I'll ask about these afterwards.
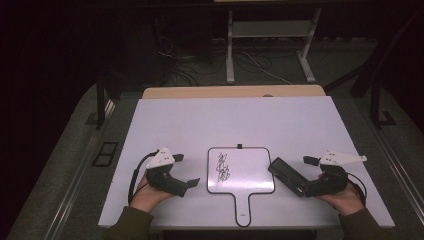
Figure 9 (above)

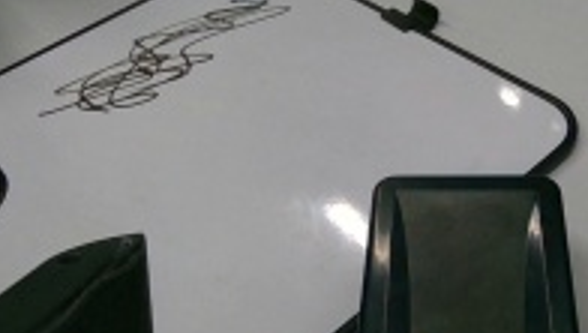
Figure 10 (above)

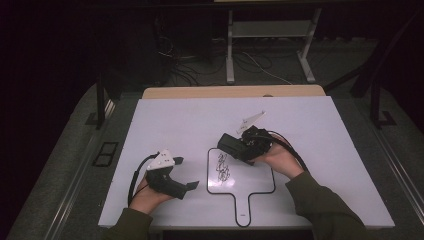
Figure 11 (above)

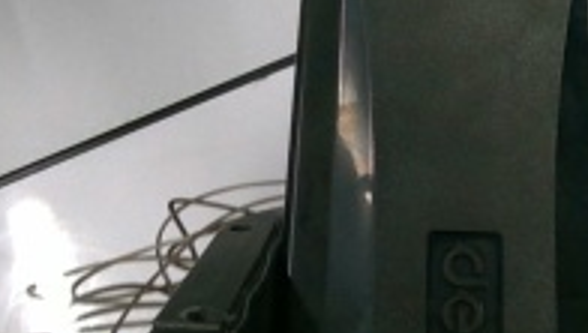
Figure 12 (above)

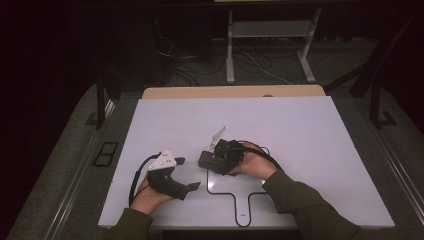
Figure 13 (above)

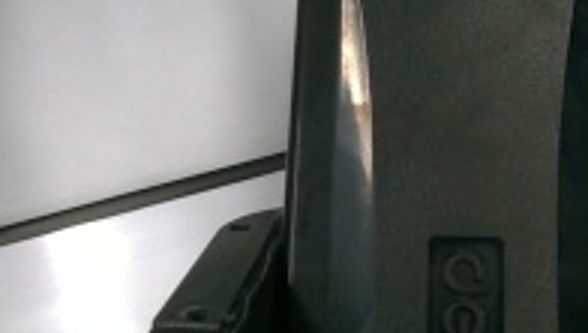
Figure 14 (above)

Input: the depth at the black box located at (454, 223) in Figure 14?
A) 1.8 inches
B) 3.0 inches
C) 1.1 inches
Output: B) 3.0 inches
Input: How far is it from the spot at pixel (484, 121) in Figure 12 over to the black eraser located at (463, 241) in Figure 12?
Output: 0.6 inches
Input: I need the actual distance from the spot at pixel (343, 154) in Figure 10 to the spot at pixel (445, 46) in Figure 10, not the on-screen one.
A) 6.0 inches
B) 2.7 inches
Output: B) 2.7 inches
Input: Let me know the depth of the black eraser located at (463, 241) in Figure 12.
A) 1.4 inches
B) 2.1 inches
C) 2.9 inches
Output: C) 2.9 inches
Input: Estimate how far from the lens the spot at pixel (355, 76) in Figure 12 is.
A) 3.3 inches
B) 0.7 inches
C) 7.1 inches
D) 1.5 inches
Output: A) 3.3 inches
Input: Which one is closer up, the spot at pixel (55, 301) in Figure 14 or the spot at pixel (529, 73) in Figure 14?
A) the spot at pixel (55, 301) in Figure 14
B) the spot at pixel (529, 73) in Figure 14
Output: B) the spot at pixel (529, 73) in Figure 14
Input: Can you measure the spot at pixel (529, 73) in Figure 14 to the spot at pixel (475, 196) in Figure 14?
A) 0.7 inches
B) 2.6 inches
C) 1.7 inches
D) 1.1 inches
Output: A) 0.7 inches
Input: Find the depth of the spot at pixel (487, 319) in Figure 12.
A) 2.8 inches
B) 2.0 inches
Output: A) 2.8 inches
